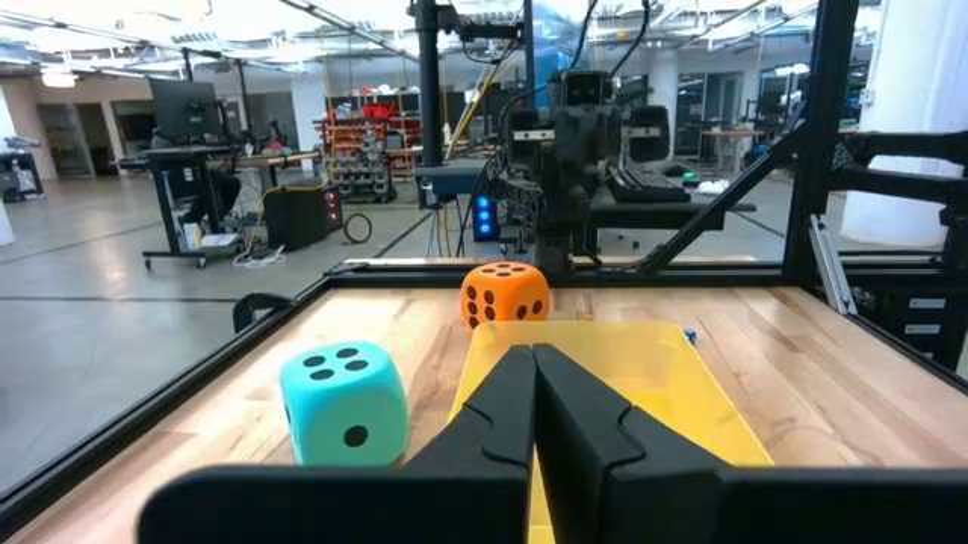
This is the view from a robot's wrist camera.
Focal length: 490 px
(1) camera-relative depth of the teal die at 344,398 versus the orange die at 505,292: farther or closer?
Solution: closer
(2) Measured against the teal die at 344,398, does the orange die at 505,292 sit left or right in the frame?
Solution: right
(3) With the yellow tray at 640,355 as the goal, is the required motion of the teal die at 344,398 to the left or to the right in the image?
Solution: right
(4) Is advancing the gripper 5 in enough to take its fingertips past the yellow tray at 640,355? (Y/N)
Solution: N
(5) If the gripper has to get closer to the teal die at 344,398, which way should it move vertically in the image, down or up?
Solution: down
